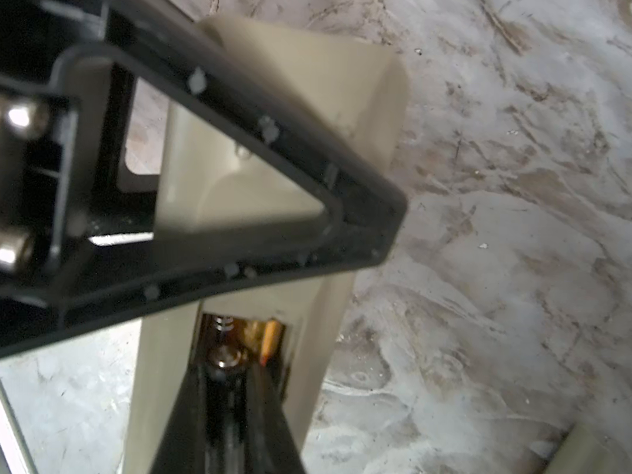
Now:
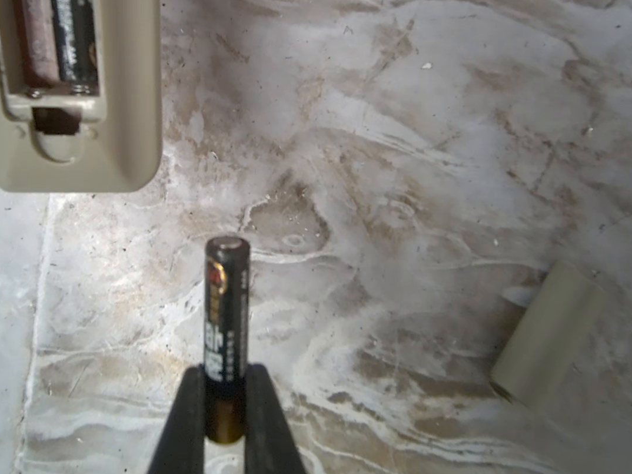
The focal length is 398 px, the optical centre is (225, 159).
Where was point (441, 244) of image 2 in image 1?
[482, 396]
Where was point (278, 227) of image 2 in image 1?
[348, 364]
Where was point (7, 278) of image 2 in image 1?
[111, 376]
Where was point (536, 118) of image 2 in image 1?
[568, 302]
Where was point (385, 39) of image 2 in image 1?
[451, 218]
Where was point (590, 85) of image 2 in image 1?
[614, 281]
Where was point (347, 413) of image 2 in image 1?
out of view
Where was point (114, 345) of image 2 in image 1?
hidden
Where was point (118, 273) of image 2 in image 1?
hidden
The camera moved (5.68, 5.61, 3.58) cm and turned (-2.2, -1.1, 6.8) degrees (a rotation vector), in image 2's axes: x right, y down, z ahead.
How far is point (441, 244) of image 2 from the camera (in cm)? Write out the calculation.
In image 1: (482, 396)
Lens distortion: small, but non-square pixels can throw off triangulation
Estimated depth ≈ 17.1 cm
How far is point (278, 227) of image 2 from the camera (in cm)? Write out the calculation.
In image 1: (348, 364)
Lens distortion: small, but non-square pixels can throw off triangulation
Estimated depth ≈ 17.6 cm
